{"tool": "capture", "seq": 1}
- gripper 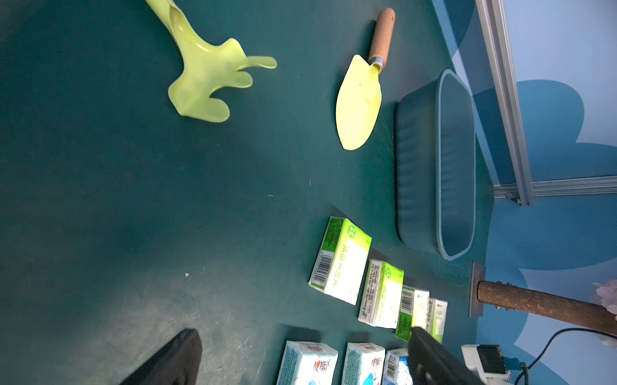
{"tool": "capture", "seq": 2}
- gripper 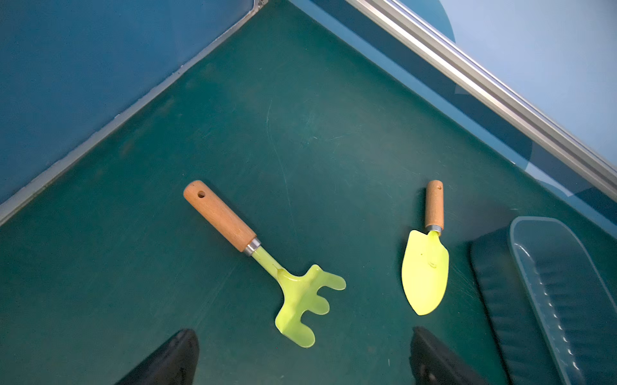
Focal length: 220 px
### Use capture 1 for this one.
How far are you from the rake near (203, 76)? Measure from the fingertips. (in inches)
approx. 6.3 inches

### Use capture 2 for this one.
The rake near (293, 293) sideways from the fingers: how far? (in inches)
left: 0.4 inches

